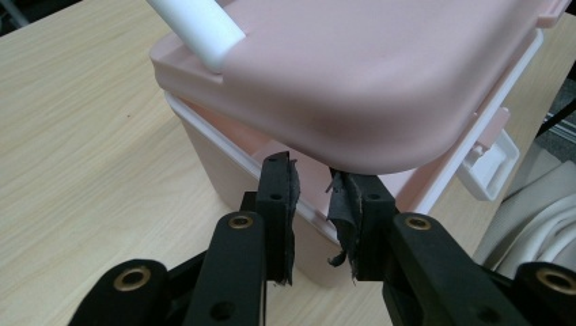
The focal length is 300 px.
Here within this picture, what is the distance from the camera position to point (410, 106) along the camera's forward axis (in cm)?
7.8

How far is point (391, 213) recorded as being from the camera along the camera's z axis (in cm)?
7.7

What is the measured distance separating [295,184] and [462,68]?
2.33 inches

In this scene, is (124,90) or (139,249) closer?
(139,249)

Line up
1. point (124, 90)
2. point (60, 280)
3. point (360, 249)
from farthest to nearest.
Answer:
1. point (124, 90)
2. point (60, 280)
3. point (360, 249)

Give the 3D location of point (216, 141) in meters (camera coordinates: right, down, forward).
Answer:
(-0.037, -0.011, 0.152)

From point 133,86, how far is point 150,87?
20 millimetres

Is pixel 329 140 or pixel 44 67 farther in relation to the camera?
pixel 44 67

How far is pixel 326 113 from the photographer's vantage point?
8.4 cm

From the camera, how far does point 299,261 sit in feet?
0.71

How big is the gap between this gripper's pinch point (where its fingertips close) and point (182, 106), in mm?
95

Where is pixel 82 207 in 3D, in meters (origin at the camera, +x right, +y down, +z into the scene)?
(-0.189, 0.040, 0.269)

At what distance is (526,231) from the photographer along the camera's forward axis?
317 millimetres

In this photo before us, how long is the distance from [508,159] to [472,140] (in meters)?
0.05

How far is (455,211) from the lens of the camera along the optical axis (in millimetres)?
273

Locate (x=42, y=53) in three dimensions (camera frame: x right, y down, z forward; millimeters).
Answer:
(-316, -141, 377)

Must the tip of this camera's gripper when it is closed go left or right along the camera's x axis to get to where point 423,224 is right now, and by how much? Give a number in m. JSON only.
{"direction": "right", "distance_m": 0.023}

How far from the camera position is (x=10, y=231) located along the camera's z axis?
0.26 metres

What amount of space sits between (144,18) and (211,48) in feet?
1.29

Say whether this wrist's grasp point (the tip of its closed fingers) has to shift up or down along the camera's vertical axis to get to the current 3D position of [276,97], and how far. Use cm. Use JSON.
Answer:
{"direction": "up", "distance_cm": 2.8}

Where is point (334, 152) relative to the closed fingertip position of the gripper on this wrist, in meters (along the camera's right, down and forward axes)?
(0.005, -0.011, -0.023)

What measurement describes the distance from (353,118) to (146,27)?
0.43m

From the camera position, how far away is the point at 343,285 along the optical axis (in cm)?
23.2

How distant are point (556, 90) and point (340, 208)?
42.4 cm

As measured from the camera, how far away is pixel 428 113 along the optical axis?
8.0 centimetres

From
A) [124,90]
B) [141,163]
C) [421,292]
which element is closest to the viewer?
[421,292]

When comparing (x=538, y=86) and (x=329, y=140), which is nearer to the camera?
(x=329, y=140)
